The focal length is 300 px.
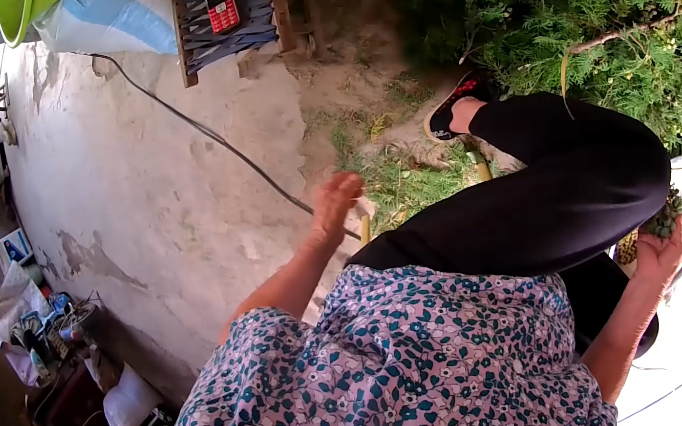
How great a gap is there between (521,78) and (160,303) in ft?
5.185

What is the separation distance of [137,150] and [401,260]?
3.348 feet

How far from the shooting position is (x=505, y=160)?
2.050 ft

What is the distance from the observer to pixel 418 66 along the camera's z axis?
592mm

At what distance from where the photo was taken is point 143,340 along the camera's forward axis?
1426 mm

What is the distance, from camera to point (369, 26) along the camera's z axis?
585 millimetres

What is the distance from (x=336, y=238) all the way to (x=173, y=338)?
4.766 feet

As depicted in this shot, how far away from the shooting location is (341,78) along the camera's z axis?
659mm

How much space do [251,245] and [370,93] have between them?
0.565 metres

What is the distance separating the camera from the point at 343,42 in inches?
24.27

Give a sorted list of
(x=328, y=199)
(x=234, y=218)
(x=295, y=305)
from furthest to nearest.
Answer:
(x=234, y=218)
(x=328, y=199)
(x=295, y=305)

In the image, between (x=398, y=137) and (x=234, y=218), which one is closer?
(x=398, y=137)

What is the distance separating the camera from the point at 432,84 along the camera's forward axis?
0.603m

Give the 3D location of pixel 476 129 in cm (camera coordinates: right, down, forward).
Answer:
(22.2, -13.7, 44.6)

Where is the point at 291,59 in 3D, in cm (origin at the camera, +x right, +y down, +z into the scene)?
(-13.0, -37.0, 66.3)

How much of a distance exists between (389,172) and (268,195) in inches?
13.23

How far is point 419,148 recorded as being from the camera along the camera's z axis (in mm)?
665

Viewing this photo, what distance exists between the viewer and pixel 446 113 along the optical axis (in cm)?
51.8

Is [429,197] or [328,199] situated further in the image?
[429,197]

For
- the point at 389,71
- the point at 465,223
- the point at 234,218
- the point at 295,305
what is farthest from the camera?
the point at 234,218

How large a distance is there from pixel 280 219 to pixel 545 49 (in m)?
0.776

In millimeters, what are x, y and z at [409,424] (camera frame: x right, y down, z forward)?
(37, 131, 147)

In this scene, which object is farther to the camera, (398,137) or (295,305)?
(398,137)
